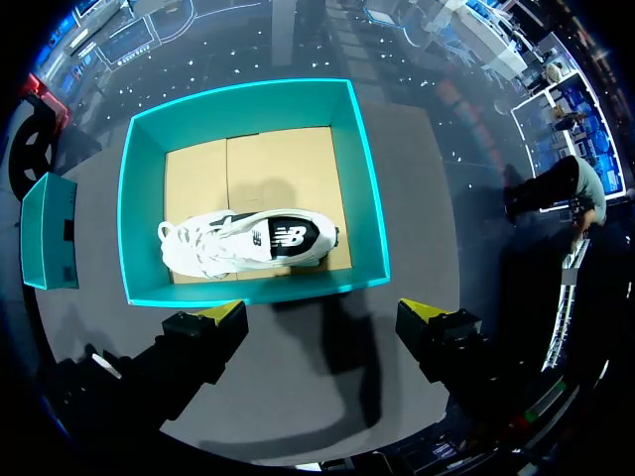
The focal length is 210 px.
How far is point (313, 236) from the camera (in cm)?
31.8
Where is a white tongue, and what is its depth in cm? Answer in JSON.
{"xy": [252, 243], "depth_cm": 26.2}
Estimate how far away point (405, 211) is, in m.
0.419
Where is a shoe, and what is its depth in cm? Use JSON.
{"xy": [219, 243], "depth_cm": 26.5}
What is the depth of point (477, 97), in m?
0.537
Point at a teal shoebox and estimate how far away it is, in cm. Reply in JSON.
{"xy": [243, 109], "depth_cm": 29.1}
